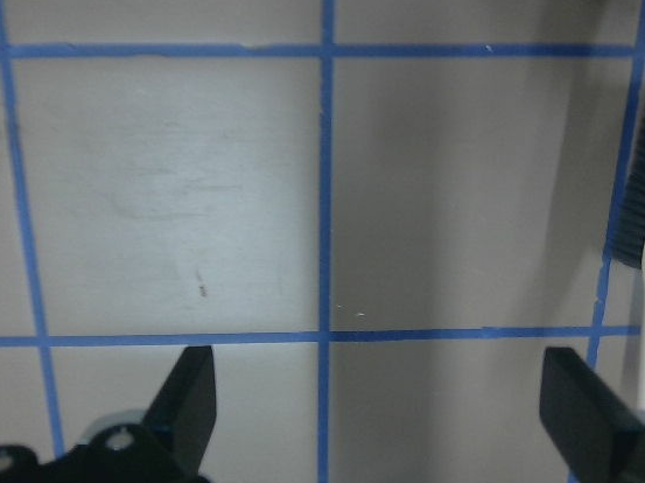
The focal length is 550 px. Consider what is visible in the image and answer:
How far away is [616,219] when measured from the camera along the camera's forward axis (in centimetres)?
44.2

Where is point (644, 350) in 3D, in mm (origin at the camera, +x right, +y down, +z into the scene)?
(241, 82, 402)

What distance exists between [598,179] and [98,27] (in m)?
0.401

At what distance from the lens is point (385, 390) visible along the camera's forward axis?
49.0 centimetres

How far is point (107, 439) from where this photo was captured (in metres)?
0.099

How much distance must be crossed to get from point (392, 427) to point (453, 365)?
0.267 feet

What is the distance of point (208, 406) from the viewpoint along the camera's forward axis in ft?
0.453

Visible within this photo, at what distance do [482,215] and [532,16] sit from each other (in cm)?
15.4

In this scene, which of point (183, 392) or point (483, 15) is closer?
point (183, 392)

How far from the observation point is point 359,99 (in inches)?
16.26

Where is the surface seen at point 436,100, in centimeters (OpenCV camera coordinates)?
(8.8, -10.8, 41.4)

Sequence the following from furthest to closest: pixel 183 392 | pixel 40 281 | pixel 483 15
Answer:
pixel 40 281
pixel 483 15
pixel 183 392

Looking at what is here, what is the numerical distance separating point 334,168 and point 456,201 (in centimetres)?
10.3

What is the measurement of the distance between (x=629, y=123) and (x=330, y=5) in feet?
0.818

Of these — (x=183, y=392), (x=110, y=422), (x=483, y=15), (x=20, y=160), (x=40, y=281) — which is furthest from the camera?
(x=110, y=422)

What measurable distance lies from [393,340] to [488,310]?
3.35 inches

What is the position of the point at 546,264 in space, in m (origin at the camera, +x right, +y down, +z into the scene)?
(0.189, 0.019, 0.454)

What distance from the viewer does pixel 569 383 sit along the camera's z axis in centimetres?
12.5

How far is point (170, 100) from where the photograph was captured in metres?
0.412

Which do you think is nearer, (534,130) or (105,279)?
(534,130)

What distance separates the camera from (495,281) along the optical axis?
1.507 ft

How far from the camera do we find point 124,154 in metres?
0.424

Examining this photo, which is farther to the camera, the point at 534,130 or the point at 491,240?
the point at 491,240
